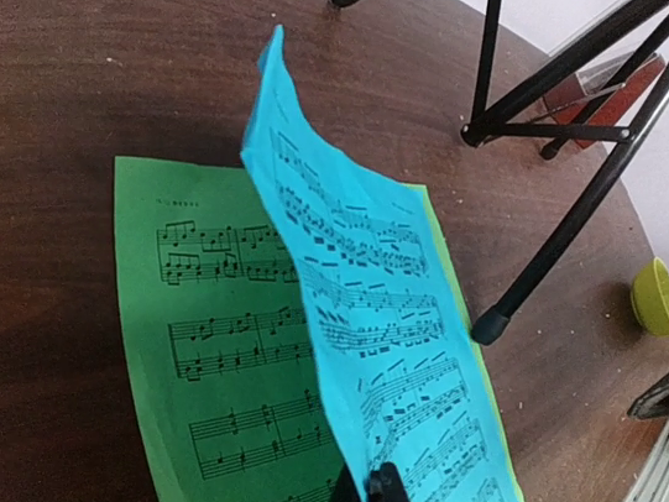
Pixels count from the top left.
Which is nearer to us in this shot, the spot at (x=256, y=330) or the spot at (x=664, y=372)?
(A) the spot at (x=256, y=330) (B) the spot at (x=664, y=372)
A
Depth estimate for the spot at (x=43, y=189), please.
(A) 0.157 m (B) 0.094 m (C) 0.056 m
A
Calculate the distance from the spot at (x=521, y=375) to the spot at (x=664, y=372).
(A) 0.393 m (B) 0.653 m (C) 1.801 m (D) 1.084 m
A
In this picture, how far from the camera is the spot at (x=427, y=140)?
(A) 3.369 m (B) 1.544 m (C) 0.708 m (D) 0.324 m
D
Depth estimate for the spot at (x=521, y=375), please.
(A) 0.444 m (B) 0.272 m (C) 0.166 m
B
